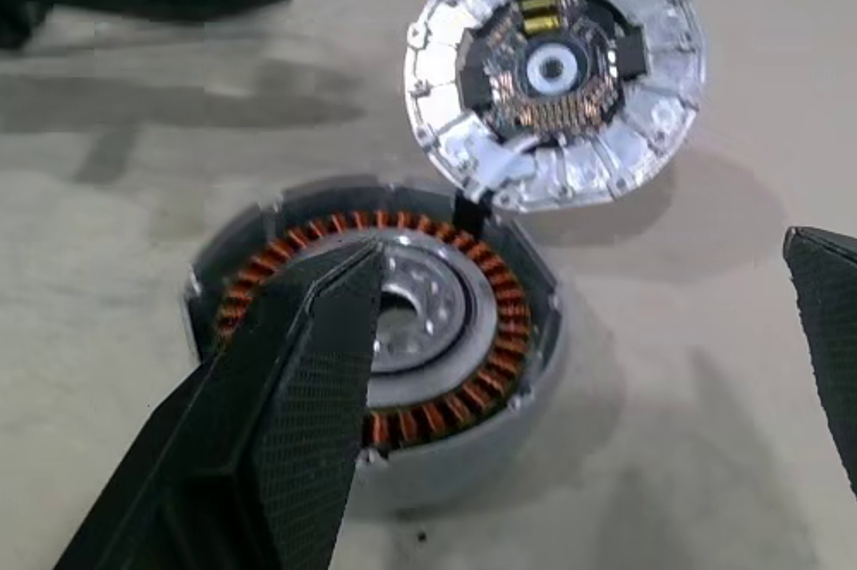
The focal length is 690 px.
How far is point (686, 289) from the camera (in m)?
0.219
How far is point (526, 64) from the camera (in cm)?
21.4
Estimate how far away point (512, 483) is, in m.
0.161
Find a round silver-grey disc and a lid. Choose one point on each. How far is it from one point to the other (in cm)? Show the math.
Round silver-grey disc: pixel (528, 172), depth ≈ 20.2 cm
Lid: pixel (555, 60), depth ≈ 21.2 cm
Difference in the image plane ≈ 3.6 cm
Depth difference = 21.2 - 20.2 = 1.0 cm
Distance = sqrt(difference in the image plane^2 + depth difference^2) = sqrt(3.6^2 + 1.0^2) = 3.7 cm
